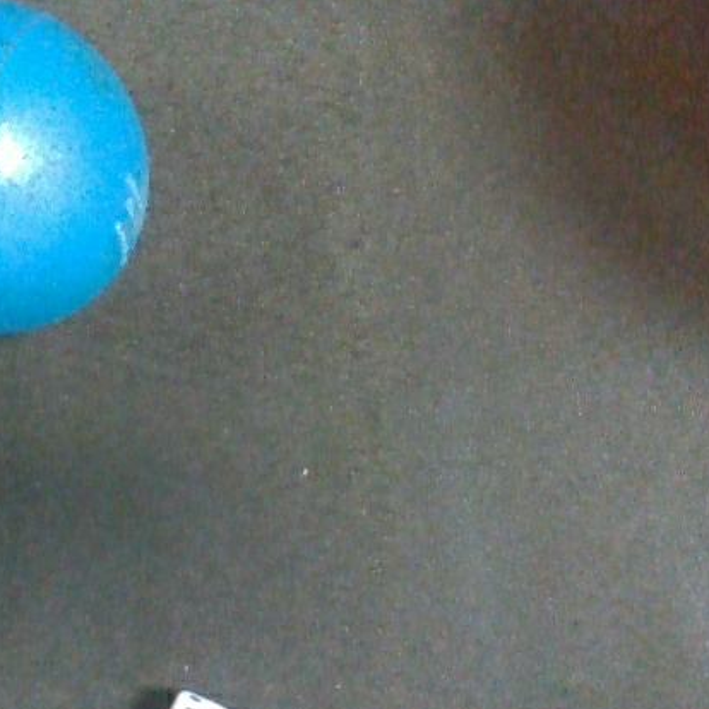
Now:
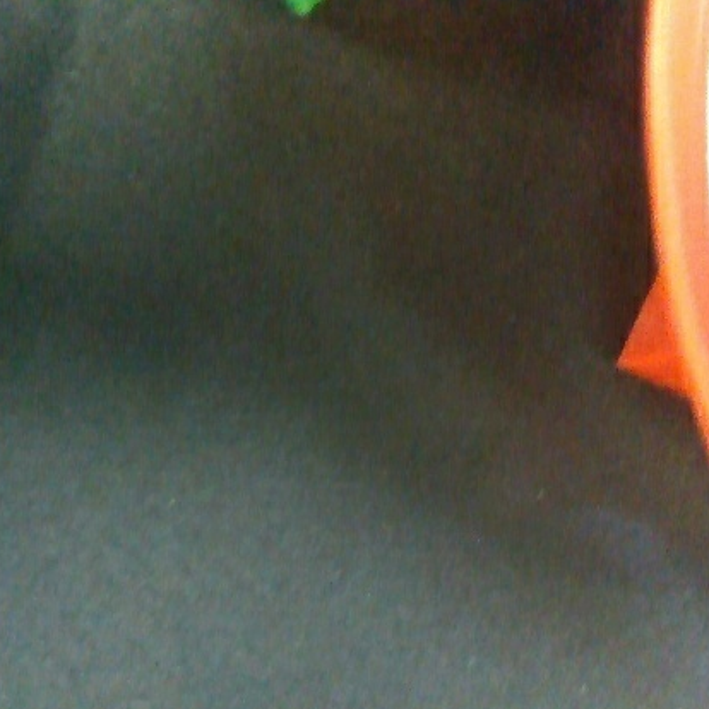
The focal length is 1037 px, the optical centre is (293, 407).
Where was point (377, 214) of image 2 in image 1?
[667, 110]
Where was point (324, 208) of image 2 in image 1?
[620, 121]
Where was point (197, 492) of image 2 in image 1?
[600, 396]
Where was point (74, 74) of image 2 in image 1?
[371, 88]
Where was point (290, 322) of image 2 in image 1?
[626, 226]
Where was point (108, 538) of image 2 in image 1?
[539, 461]
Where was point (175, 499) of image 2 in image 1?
[583, 408]
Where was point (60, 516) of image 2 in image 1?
[492, 457]
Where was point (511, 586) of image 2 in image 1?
out of view
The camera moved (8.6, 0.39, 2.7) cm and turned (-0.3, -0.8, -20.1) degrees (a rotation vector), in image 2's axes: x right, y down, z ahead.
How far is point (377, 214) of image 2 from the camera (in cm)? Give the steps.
In image 1: (667, 110)
Lens distortion: small
Without the rotation = (667, 110) rotated by (0.3, 0.8, 20.1) degrees = (765, 253)
Parallax in x = 765 - 377 = 388 px
Pixels from centre = 765 - 293 = 472 px
Depth = (focal length × move right - pixels from centre × move ahead) / parallax = (1037 × 8.6 - 472 × 2.7) / 388 = (8918.2 - 1274.4) / 388 = 7643.8 / 388 = 19.7 cm
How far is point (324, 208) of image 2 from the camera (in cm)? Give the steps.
In image 1: (620, 121)
Lens distortion: small
Without the rotation = (620, 121) rotated by (0.3, 0.8, 20.1) degrees = (716, 247)
Parallax in x = 716 - 324 = 392 px
Pixels from centre = 716 - 293 = 423 px
Depth = (focal length × move right - pixels from centre × move ahead) / parallax = (1037 × 8.6 - 423 × 2.7) / 392 = (8918.2 - 1142.1) / 392 = 7776.1 / 392 = 19.8 cm
